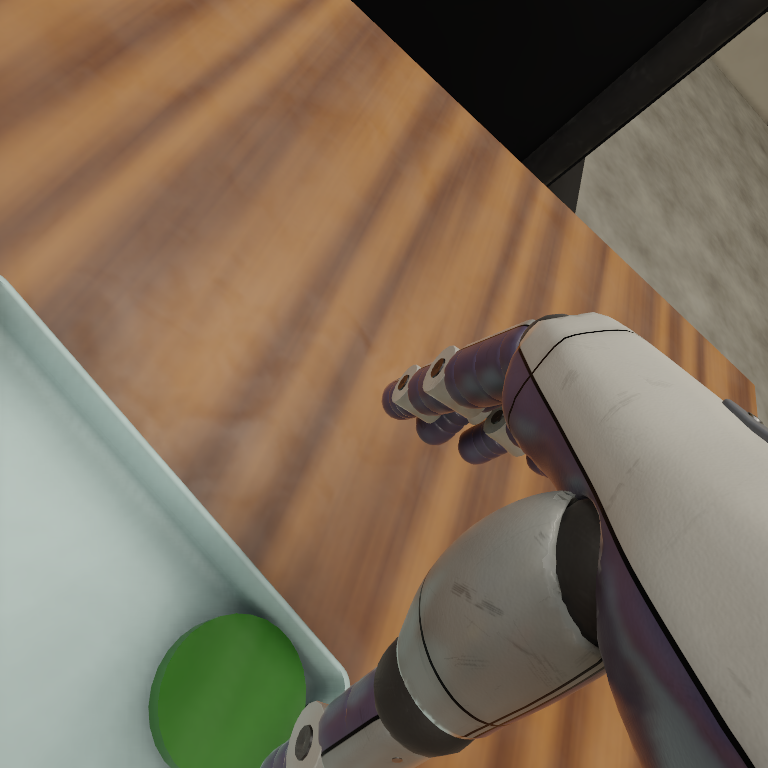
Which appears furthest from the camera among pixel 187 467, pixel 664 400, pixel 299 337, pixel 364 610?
pixel 299 337

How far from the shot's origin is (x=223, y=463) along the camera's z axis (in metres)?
0.299

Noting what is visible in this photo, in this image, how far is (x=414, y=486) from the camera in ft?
1.186

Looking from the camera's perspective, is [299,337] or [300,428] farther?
[299,337]

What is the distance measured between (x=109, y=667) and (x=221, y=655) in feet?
0.132

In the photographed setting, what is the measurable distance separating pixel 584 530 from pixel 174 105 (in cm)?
36.1

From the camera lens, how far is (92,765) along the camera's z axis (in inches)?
8.79

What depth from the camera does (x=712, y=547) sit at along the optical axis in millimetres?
75

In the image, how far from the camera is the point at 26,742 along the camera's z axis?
21.5cm

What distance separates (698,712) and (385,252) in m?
0.380

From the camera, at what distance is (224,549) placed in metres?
0.256

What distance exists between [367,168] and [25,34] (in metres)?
0.212

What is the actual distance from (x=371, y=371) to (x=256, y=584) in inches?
6.08

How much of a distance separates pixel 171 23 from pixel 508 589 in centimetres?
41.7

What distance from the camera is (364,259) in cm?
41.1

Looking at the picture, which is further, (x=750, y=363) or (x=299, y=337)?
(x=750, y=363)

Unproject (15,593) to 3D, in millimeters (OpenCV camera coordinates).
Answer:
(-132, 75, 230)

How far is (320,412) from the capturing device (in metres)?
0.343

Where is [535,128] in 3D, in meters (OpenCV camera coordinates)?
(0.297, -0.500, 1.255)

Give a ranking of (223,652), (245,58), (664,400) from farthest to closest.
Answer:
(245,58), (223,652), (664,400)

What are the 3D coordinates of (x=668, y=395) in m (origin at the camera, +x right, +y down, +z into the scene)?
(0.046, 0.002, 0.103)

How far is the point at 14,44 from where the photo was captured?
322mm

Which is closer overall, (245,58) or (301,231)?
(301,231)
